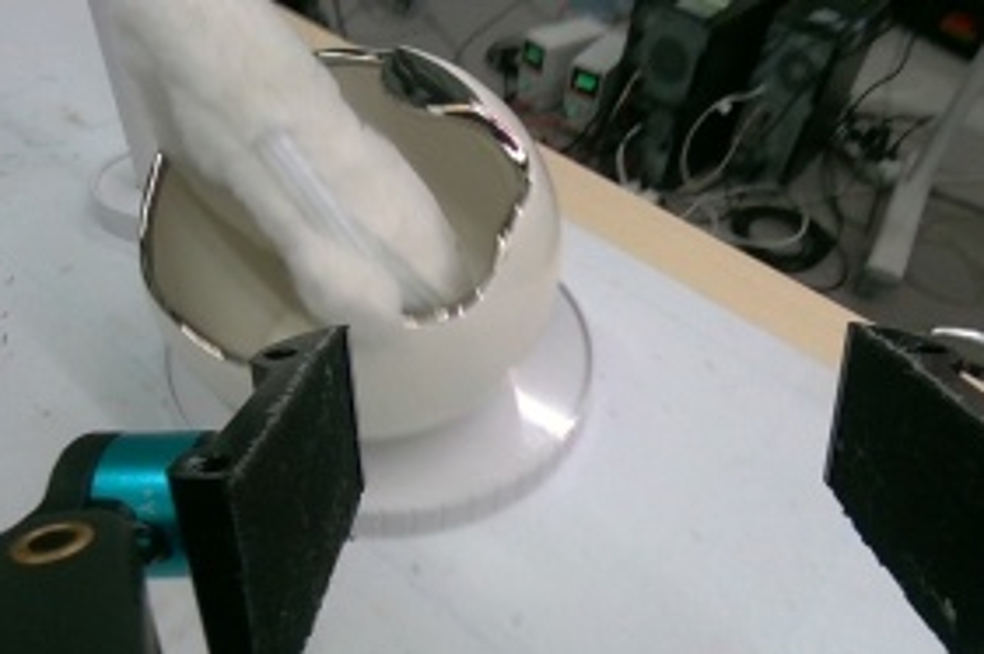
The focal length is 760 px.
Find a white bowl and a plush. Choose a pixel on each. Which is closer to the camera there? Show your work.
White bowl: at (428, 368), depth ≈ 21.6 cm
Plush: at (253, 120), depth ≈ 17.0 cm
Compare the depths: 17.0 < 21.6
Closer to the camera: plush
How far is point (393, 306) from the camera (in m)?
0.192
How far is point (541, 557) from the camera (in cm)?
26.6
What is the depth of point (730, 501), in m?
0.292
